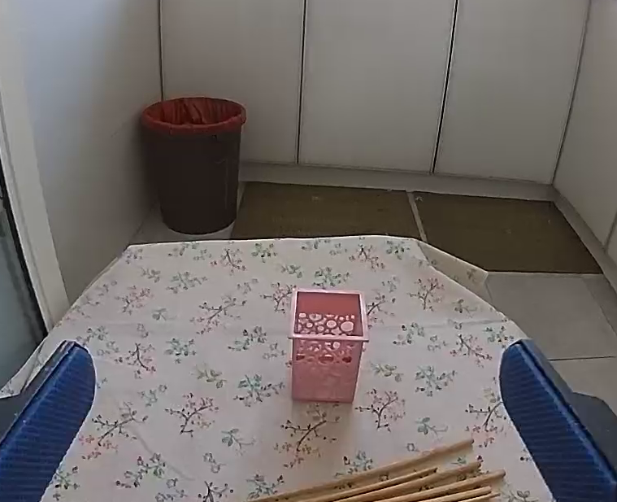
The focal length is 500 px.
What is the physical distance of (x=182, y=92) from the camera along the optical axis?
1.349 metres

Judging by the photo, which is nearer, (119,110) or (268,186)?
(119,110)

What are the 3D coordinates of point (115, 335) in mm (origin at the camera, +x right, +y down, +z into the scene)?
(-242, 110, 597)

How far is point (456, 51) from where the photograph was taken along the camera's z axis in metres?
1.250

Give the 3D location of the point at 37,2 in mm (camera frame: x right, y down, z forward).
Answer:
(-435, -390, 645)

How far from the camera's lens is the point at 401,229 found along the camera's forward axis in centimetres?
135.5

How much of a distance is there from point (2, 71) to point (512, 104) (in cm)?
129.9

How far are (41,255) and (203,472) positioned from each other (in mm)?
344

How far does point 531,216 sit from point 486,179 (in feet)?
0.601

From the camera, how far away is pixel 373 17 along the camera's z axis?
1212 mm

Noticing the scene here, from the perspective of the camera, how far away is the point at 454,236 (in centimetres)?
133.4

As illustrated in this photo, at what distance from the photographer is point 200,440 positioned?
0.479 meters

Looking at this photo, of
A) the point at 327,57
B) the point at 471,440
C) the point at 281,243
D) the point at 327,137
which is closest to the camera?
the point at 471,440

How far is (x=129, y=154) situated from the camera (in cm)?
116.5

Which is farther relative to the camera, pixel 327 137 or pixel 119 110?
pixel 327 137

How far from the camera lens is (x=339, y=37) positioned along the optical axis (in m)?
1.246

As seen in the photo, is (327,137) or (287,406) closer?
(287,406)

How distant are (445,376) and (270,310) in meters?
0.240

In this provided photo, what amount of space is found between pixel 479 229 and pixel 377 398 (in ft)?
3.135

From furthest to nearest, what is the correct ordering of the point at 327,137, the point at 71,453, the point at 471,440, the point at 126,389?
the point at 327,137, the point at 126,389, the point at 471,440, the point at 71,453

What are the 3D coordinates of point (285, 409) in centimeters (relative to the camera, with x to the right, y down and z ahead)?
(-2.4, 17.1, 52.2)

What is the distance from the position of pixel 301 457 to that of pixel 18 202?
0.421 metres

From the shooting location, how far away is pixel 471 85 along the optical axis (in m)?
1.301
